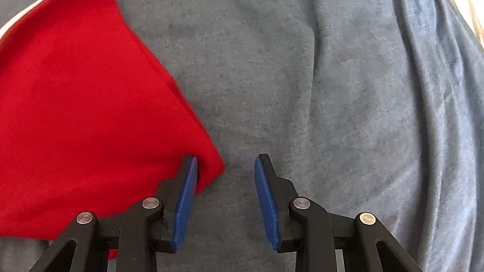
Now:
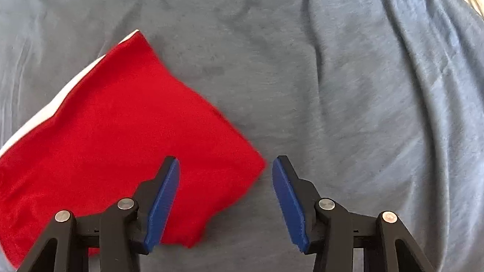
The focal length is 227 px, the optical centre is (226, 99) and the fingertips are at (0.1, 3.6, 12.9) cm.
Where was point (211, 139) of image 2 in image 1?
[160, 119]
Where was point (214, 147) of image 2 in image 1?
[162, 131]
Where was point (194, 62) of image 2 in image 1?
[160, 15]
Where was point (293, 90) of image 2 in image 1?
[279, 77]
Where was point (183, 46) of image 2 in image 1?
out of view
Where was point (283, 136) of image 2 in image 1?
[256, 134]
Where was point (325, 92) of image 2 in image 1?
[319, 88]
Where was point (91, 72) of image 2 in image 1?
[35, 9]
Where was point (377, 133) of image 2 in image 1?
[372, 154]
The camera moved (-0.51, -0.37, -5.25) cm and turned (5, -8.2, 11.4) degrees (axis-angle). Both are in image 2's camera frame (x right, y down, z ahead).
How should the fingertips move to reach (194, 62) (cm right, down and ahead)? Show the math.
Match in image 1: (160, 15)
Lens distortion: too large to triangulate
Depth: about 23.2 cm
Right of the camera: about -3.4 cm
Down from the camera: about -3.9 cm
From the fingertips = (right, down, depth) - fingertips = (-3.4, -3.9, 23.2) - (0.1, 3.6, 12.9) = (-3.5, -7.5, 10.3) cm
Between the fingers? no
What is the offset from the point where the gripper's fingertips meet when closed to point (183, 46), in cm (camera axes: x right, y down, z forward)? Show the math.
Match in image 1: out of view, so can't triangulate
Depth: about 24.3 cm
Right of the camera: about -4.8 cm
Down from the camera: about -5.9 cm
From the fingertips = (right, down, depth) - fingertips = (-4.8, -5.9, 24.3) - (0.1, 3.6, 12.9) = (-4.9, -9.5, 11.4) cm
Between the fingers? no
